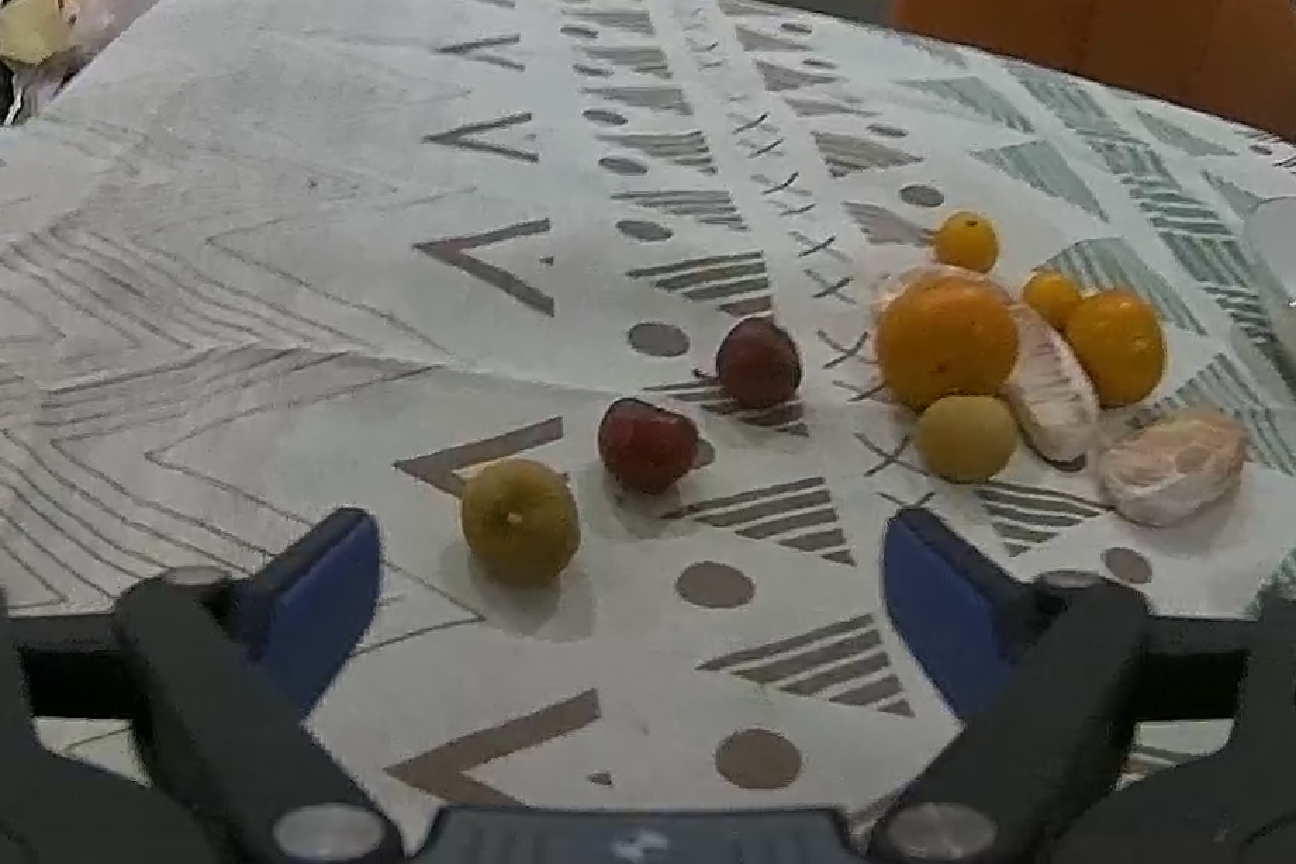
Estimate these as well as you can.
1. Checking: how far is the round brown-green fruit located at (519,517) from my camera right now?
22.0 centimeters
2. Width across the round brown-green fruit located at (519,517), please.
2.5 centimeters
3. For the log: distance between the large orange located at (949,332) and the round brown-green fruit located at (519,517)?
14.2 centimeters
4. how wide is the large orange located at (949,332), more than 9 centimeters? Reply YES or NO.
NO
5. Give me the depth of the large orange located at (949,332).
29.4 centimeters
